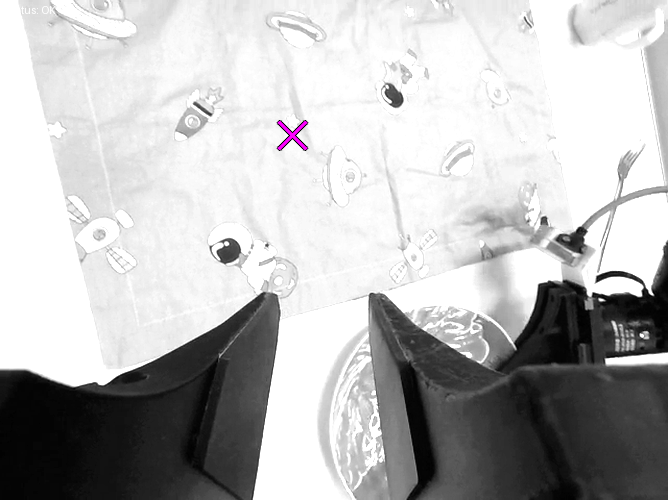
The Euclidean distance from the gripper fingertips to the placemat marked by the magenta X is 25.8 centimetres.
